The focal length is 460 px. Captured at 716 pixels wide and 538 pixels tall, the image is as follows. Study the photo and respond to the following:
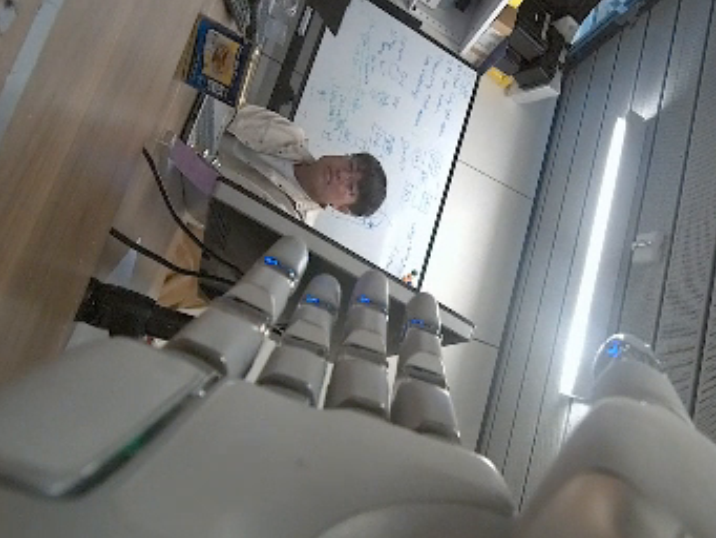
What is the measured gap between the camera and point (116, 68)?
1.377ft

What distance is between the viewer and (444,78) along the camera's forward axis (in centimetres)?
231.3

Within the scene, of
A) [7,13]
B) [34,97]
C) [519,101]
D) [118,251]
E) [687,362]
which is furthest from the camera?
[519,101]

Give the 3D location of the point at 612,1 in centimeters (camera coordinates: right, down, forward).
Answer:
(135.1, -131.5, 232.5)

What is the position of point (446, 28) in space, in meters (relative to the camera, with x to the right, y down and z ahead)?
(0.465, -1.122, 2.385)

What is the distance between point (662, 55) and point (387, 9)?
131.0 cm

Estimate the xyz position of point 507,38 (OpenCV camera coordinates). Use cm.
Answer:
(74.7, -104.7, 225.8)

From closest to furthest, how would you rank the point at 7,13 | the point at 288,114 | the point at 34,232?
the point at 7,13 → the point at 34,232 → the point at 288,114

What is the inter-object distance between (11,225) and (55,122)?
6.6 cm

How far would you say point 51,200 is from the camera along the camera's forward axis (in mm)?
387

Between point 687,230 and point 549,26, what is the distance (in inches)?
51.17

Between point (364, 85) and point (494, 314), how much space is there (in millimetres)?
1242

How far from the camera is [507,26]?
219.2cm

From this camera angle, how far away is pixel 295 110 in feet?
7.000

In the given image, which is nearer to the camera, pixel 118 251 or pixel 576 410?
pixel 118 251

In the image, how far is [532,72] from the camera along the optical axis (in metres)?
2.380

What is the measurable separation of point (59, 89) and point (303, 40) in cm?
201.9

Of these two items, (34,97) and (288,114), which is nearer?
(34,97)

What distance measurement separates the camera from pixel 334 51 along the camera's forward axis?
2208 mm

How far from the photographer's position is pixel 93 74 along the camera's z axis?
1.254 ft

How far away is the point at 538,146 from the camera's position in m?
2.622

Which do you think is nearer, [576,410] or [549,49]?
[576,410]

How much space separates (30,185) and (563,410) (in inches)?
77.72
